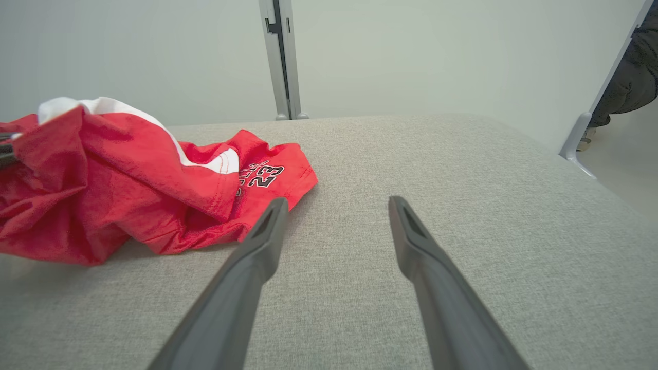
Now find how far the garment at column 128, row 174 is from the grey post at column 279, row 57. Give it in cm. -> 66.0
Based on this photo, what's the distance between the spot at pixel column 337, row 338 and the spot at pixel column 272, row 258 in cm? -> 11.5
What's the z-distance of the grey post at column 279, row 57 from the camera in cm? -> 74.1
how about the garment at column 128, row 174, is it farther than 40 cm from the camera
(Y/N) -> N
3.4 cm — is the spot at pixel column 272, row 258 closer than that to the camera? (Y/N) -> N
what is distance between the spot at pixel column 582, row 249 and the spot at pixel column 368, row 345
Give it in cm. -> 20.9
